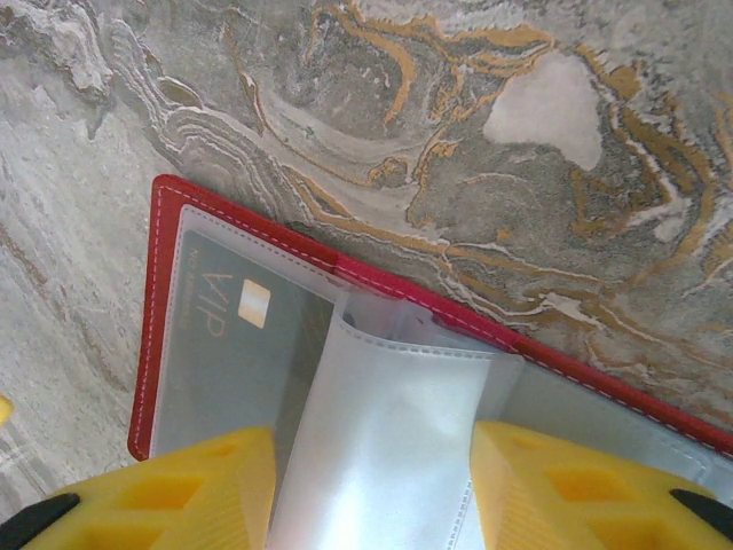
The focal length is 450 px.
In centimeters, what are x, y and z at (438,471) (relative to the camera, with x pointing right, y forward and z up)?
(1.5, 9.7, -4.2)

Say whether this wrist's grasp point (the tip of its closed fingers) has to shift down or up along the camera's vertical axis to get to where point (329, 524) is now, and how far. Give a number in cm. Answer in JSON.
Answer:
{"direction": "down", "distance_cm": 2.1}

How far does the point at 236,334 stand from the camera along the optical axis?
127 mm

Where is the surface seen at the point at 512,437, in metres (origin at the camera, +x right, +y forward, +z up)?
(0.027, 0.082, -0.030)

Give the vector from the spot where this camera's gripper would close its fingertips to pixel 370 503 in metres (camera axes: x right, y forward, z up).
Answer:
(-0.001, 0.004, -0.015)

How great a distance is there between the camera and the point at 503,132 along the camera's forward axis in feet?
0.279

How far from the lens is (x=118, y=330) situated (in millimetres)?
157

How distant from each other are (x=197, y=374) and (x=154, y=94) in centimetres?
8.3

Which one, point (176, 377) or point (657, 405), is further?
point (176, 377)

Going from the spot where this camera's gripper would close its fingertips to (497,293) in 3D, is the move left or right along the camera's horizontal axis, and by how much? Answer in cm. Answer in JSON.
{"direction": "right", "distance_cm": 2.6}

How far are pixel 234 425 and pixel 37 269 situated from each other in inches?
4.18

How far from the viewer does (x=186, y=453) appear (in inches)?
3.07

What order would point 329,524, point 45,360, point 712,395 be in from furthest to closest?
point 45,360 > point 329,524 > point 712,395

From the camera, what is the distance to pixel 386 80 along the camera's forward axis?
0.093m

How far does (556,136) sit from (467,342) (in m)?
0.043

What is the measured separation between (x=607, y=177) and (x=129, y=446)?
181 mm

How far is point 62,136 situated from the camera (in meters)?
0.147

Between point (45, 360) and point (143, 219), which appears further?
point (45, 360)

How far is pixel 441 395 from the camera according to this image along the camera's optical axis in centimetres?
8.9

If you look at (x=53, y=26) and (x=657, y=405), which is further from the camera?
(x=53, y=26)

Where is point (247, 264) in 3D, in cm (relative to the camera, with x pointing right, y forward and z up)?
(-3.2, 12.0, 0.3)

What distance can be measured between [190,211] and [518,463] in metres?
0.104

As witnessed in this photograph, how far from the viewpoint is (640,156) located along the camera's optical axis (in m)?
0.076

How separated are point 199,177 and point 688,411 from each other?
125mm

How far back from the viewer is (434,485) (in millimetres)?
98

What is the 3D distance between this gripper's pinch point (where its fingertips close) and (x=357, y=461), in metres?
0.005

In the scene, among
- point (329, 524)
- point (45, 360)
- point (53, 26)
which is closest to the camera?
point (329, 524)
